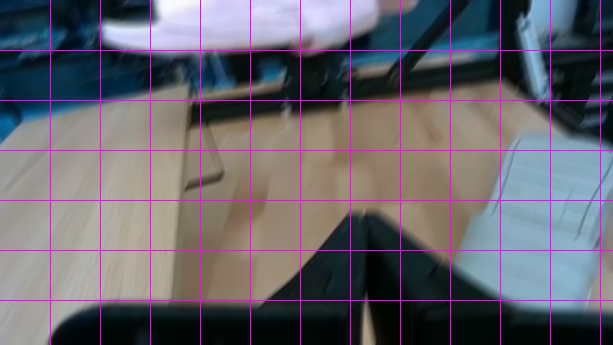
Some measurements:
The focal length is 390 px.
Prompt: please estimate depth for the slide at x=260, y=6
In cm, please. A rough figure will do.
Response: around 36cm

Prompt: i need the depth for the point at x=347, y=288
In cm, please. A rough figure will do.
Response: around 6cm

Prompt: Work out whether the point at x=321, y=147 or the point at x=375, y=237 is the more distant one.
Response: the point at x=321, y=147

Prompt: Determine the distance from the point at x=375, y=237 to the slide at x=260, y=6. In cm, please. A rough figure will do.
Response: around 32cm

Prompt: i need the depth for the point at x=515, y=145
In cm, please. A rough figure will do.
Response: around 41cm

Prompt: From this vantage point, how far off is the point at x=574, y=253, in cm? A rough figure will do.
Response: around 28cm

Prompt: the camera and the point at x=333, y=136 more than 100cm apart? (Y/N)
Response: N

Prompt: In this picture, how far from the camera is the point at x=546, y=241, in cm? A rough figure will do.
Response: around 29cm

